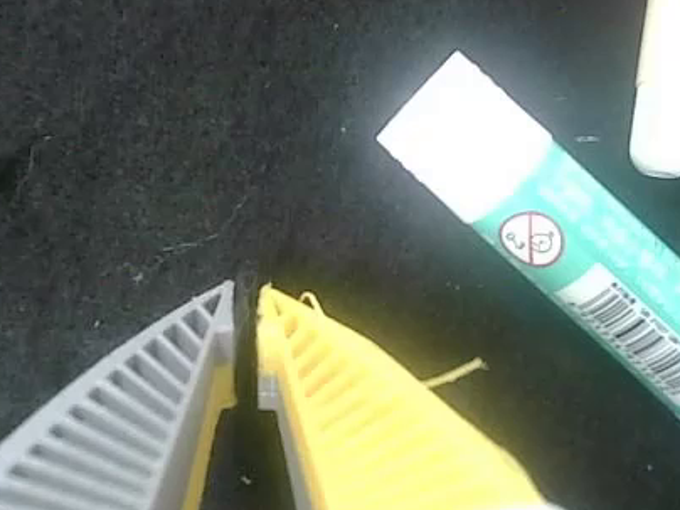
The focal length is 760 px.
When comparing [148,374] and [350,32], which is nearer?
[148,374]

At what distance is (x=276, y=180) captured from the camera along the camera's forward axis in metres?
0.135

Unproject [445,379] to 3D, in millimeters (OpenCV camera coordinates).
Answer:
(19, 22, 139)

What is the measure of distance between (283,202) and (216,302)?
0.022 m

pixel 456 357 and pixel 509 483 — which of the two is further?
pixel 456 357

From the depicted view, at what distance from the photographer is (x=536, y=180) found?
0.115 metres

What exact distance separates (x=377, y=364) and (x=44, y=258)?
62 millimetres

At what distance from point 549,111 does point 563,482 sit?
0.066 m

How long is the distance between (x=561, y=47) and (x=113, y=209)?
0.086m

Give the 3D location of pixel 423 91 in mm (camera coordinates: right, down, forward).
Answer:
(13, -25, 116)

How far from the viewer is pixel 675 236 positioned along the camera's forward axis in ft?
0.465

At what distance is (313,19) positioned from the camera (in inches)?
5.32

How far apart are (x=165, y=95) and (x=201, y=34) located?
0.013 metres

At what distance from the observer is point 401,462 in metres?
0.095

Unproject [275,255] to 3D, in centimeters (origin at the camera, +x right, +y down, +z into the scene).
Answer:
(-1.1, 0.0, 13.5)

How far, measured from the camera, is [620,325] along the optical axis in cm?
12.1

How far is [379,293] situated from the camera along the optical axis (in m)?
0.137

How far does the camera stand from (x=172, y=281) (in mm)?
134

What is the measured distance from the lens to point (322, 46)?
0.135 m

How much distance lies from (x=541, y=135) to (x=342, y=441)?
0.178 feet

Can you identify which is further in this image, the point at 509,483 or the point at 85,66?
the point at 85,66
